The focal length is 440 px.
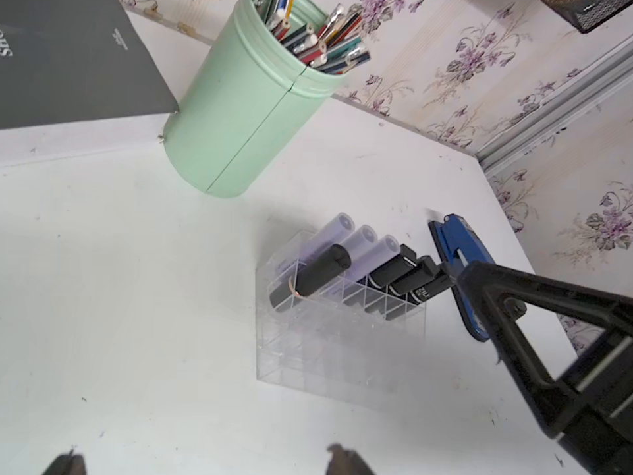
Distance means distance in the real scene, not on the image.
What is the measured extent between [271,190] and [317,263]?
0.534 feet

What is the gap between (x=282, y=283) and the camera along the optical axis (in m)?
0.398

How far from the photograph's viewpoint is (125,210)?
34.8cm

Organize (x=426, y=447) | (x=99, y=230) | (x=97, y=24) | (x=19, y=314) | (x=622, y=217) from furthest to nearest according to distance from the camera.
(x=622, y=217) → (x=426, y=447) → (x=97, y=24) → (x=99, y=230) → (x=19, y=314)

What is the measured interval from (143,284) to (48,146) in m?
0.127

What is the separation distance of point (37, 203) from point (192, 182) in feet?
0.481

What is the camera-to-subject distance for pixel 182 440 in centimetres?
29.6

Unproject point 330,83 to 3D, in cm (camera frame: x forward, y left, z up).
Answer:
(34.8, -0.8, 11.0)

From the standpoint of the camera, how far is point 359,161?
0.640m

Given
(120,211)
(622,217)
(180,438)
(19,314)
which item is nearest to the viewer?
(19,314)

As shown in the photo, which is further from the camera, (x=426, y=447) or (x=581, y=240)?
(x=581, y=240)

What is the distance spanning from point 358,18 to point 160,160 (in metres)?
0.208

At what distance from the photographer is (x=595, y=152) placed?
0.883 m

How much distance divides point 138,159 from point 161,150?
0.098 feet

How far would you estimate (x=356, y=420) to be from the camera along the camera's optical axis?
16.22 inches

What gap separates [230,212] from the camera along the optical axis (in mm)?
430

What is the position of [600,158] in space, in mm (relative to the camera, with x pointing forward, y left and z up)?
(876, -457, 127)

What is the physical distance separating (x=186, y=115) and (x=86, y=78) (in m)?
0.091

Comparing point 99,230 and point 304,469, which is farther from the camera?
point 304,469

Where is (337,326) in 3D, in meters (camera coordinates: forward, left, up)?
(0.447, -0.015, -0.080)

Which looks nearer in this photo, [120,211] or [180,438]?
[180,438]

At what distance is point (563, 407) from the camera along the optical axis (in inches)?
8.39

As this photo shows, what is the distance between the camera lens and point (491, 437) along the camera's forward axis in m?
0.526
